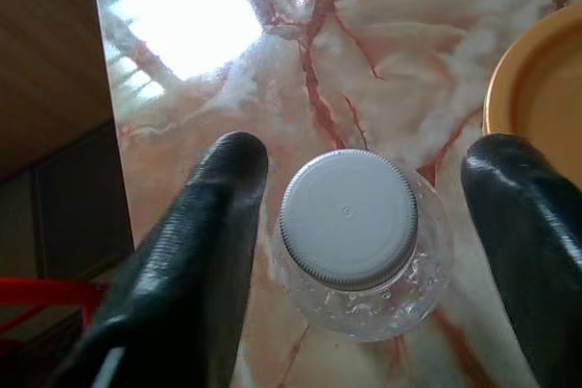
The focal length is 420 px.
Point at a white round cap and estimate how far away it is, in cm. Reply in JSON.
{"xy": [348, 210], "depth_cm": 8.6}
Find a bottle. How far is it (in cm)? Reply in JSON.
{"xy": [362, 239], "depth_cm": 8.3}
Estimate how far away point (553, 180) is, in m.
0.077
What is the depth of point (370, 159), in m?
0.090
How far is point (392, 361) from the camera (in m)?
0.178
